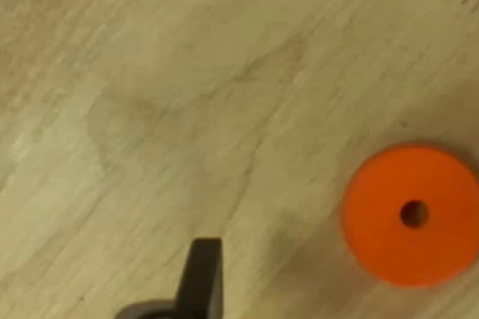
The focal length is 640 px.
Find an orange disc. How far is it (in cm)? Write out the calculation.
Position in the image: (415, 205)
Opposite edges: (414, 144), (414, 285)
Size in the image = 285 − 144 = 141 px
Real size ≈ 3.6 cm
Distance from the camera = focal length × real size / size in the image = 640 × 3.6 / 141 = 16.3 cm
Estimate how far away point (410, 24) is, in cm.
16.7
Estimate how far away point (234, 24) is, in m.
0.173
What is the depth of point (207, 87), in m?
0.176
